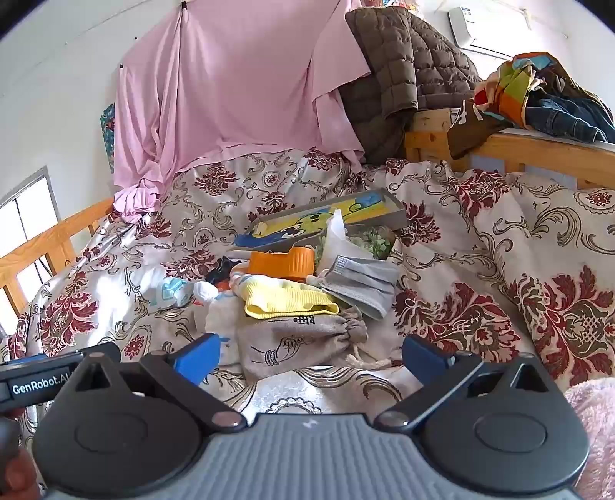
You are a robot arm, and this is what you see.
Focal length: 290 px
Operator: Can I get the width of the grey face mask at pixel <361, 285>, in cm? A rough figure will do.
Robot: 9 centimetres
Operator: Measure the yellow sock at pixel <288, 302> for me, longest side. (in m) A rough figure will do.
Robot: 0.11 metres
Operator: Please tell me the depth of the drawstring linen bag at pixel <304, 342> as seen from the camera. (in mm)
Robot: 301 millimetres
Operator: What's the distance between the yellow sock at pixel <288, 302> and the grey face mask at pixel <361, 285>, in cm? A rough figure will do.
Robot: 9 centimetres
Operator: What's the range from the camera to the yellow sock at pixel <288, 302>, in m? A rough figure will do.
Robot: 0.31 metres
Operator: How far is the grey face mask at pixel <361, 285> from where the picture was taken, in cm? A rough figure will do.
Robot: 34 centimetres
